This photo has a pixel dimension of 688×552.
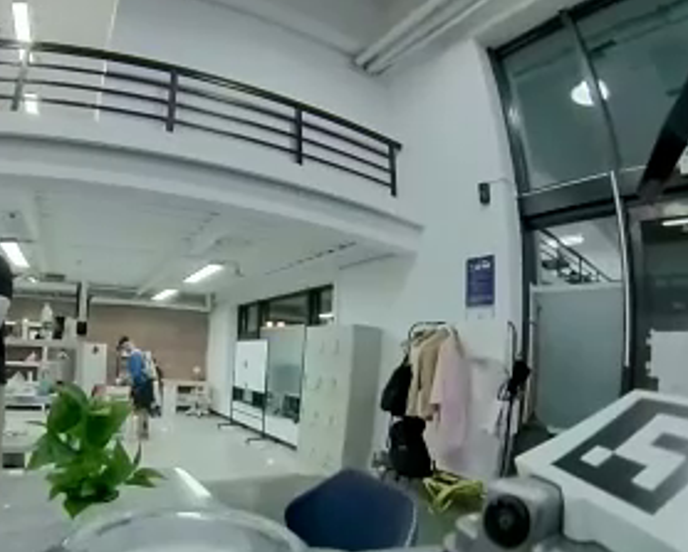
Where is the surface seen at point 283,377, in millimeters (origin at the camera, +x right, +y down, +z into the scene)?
(-887, 1567, 5739)

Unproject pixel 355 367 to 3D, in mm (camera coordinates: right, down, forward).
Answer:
(154, 1010, 4296)

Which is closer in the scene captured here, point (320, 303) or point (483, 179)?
point (483, 179)

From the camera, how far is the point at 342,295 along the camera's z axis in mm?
5245

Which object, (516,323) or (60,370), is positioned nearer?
(60,370)

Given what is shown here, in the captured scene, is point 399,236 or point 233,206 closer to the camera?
point 233,206

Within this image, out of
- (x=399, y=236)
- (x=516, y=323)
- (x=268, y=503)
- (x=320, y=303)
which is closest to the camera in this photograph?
(x=268, y=503)

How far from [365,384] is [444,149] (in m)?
2.697

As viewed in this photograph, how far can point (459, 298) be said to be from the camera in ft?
12.945

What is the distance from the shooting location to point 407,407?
3.418 meters

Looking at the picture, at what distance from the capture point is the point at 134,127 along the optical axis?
253.6cm

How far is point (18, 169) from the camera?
197.6 cm

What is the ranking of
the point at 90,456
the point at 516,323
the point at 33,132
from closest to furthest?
the point at 90,456 < the point at 33,132 < the point at 516,323

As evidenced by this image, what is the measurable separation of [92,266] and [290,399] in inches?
145.42

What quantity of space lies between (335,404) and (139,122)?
140.14 inches

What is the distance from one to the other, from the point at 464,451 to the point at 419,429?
463 mm

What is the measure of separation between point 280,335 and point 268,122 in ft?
10.742

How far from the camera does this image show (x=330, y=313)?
576.3 centimetres

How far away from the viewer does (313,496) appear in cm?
98.8

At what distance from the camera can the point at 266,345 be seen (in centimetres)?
595.6

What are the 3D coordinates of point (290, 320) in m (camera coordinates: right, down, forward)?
(-0.846, 0.717, 6.223)

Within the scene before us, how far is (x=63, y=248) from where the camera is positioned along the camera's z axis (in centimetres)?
405.5

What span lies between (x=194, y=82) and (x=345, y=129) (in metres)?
1.722
